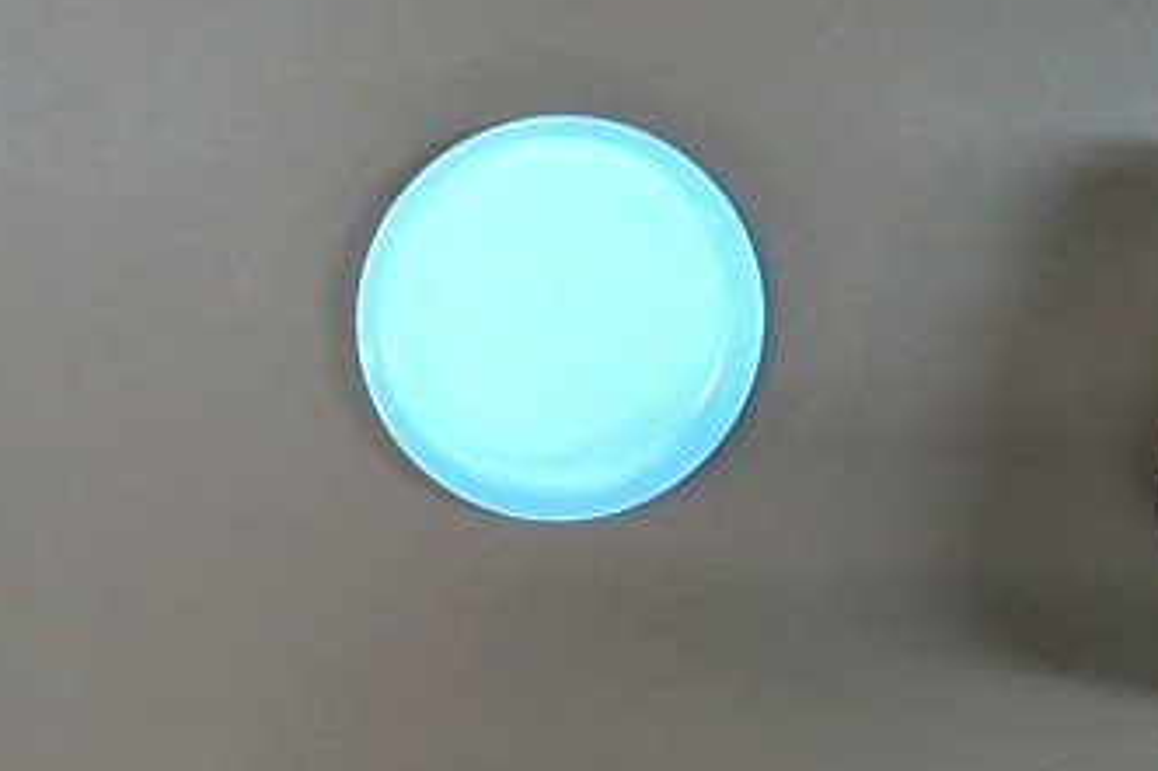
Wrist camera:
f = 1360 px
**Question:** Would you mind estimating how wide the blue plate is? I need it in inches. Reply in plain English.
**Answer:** Width-wise, the blue plate comes in at 7.3 in.

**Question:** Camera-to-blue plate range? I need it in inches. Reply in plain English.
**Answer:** The blue plate is at a depth of 24.7 in.

